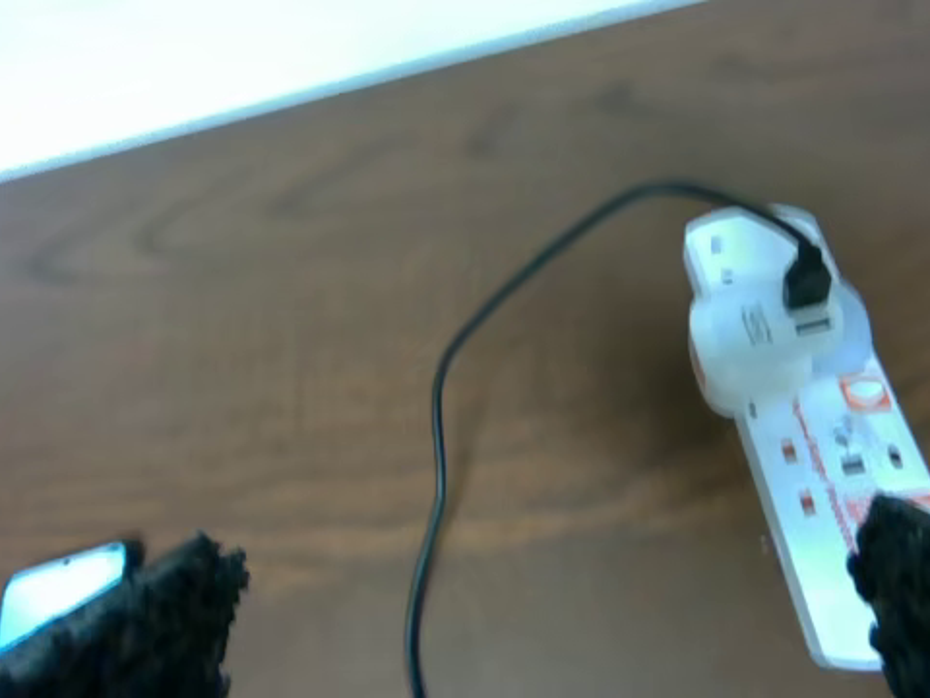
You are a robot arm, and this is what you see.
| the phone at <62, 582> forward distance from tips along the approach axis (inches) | 6.7 |
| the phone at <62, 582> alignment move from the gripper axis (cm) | 23.8 left, then 17.5 down |
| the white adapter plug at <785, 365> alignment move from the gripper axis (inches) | 4.1 right, then 1.6 down |
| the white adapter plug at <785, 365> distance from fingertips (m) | 0.190 |
